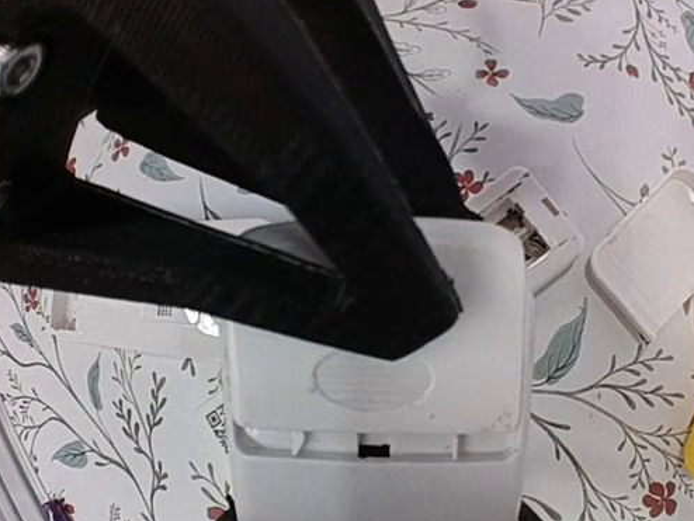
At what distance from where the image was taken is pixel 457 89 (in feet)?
0.585

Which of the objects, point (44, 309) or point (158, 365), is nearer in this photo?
point (158, 365)

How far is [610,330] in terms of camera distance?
14.5 centimetres

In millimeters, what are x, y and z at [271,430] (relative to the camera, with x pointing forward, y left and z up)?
(76, 13, -28)

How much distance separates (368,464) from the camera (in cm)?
7.5

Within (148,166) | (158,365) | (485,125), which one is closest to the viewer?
(485,125)

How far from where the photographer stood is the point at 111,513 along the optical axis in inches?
7.76

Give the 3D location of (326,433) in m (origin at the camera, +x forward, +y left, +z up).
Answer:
(0.077, 0.004, -0.029)

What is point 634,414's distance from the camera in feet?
0.448

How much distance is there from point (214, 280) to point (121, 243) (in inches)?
0.57

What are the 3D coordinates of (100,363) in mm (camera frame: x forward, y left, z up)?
(212, 122, -49)

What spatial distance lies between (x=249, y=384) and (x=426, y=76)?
15.1 centimetres

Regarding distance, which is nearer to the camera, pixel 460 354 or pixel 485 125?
pixel 460 354

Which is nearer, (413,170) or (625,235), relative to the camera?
(413,170)

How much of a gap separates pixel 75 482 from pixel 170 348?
0.114 metres

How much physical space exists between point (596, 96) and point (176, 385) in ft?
0.686

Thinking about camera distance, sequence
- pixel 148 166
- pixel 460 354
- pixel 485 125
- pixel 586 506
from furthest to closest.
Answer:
1. pixel 148 166
2. pixel 485 125
3. pixel 586 506
4. pixel 460 354

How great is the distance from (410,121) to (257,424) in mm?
55

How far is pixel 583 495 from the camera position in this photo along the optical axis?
5.39 inches

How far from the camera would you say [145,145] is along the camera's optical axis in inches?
3.48

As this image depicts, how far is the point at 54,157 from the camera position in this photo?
0.057 m

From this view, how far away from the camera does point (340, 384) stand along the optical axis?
0.242 ft

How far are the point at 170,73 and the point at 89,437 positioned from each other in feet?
0.746
